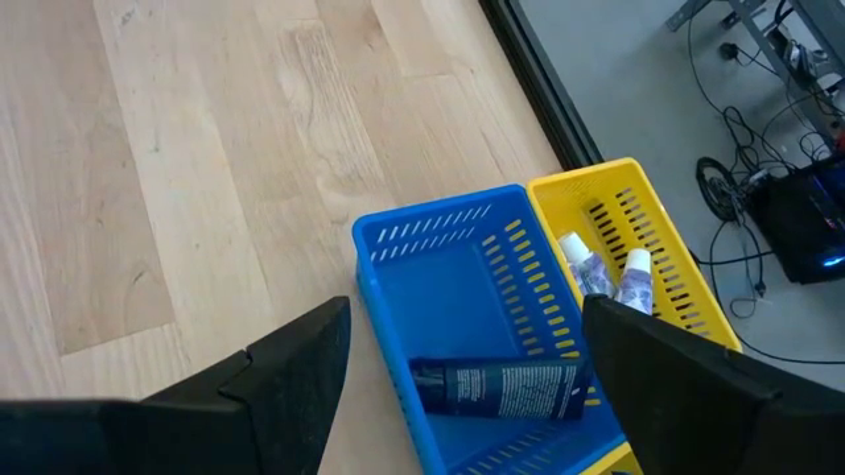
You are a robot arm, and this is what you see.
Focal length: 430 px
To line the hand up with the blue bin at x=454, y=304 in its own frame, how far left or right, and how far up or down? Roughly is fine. right 1 cm, down 8 cm
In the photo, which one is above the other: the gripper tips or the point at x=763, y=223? the point at x=763, y=223
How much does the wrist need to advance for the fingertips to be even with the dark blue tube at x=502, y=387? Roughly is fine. 8 cm
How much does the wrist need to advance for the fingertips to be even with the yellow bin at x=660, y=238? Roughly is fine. 19 cm
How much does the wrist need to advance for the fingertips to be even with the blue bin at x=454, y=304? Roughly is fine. 14 cm
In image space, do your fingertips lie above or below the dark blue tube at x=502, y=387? above
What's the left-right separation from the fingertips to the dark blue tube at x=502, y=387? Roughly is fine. right 3 cm
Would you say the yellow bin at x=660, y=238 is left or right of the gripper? right
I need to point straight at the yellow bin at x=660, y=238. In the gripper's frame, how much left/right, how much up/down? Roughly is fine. right 16 cm, down 5 cm
